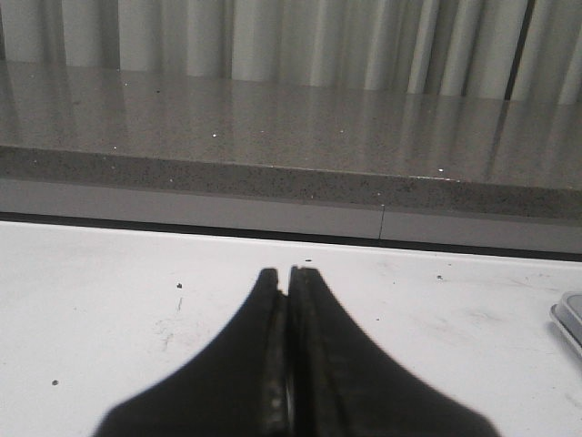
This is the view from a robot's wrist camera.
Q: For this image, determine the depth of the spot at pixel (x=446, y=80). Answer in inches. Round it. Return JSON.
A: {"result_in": 44}
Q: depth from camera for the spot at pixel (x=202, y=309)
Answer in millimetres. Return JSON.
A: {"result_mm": 418}
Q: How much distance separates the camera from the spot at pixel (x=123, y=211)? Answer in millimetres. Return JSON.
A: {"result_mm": 554}
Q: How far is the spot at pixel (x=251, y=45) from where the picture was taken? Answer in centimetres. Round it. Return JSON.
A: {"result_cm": 108}
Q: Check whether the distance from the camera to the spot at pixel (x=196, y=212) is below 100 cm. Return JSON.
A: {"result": true}
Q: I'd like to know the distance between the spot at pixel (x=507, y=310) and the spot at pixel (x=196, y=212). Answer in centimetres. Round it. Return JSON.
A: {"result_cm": 36}
